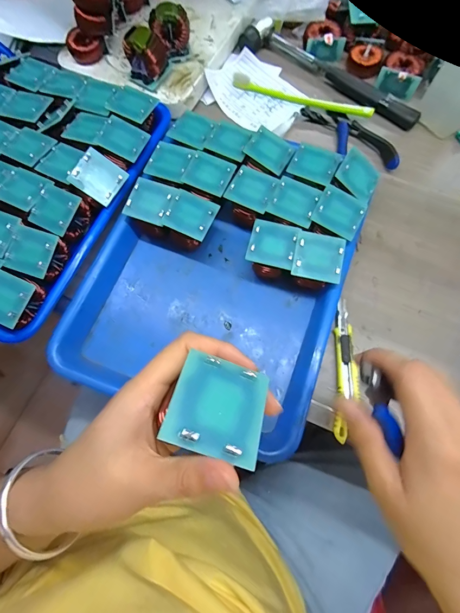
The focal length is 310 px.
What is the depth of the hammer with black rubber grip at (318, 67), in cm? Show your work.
Edges: (245, 29), (419, 116)
Actual size ≈ 26.1 cm
Size in pixels = √((419 - 245)² + (116 - 29)²) = 195 px
Depth = focal length × actual size / size in pixels = 310 × 26.1 / 195 = 41.5 cm
